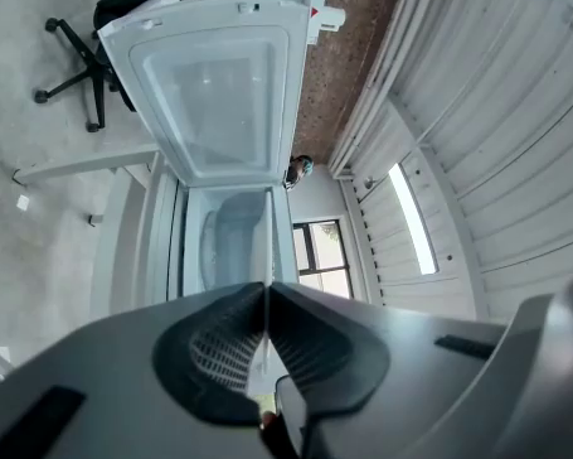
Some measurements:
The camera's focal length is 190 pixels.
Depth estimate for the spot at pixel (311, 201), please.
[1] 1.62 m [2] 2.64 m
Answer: [2] 2.64 m
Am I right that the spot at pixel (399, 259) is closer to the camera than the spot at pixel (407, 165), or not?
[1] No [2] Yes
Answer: [1] No
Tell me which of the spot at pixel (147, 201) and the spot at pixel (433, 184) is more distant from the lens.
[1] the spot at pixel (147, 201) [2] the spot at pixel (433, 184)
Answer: [2] the spot at pixel (433, 184)
